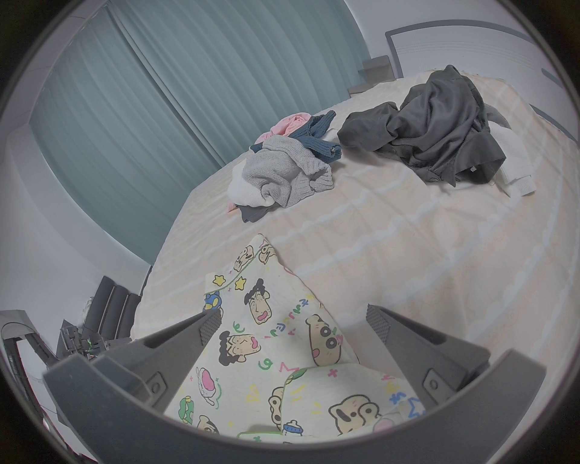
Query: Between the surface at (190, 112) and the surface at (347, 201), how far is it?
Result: Around 1.390 metres.
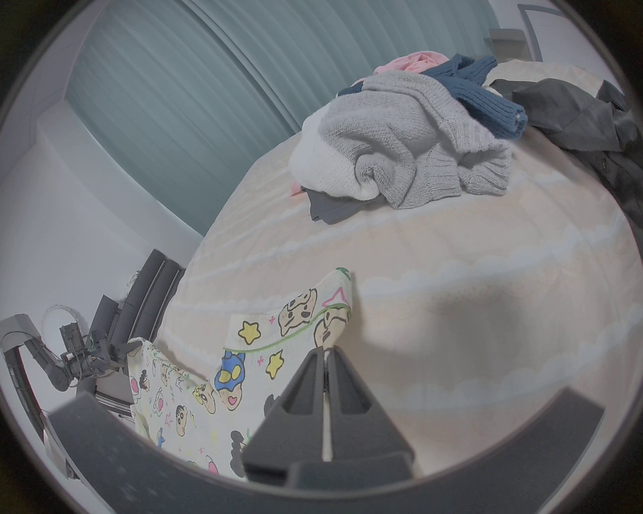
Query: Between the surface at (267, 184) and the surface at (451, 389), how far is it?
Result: Around 0.553 metres.
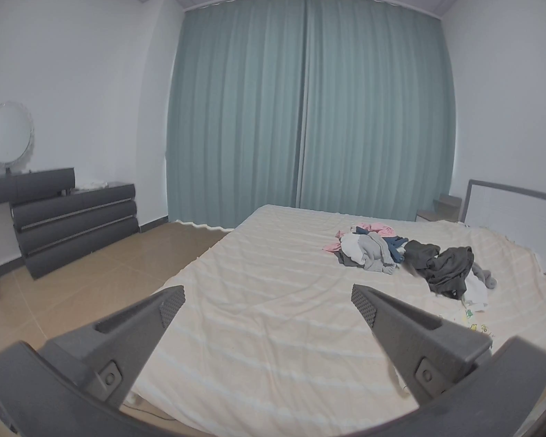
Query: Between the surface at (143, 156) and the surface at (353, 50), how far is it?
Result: Around 2.480 metres.
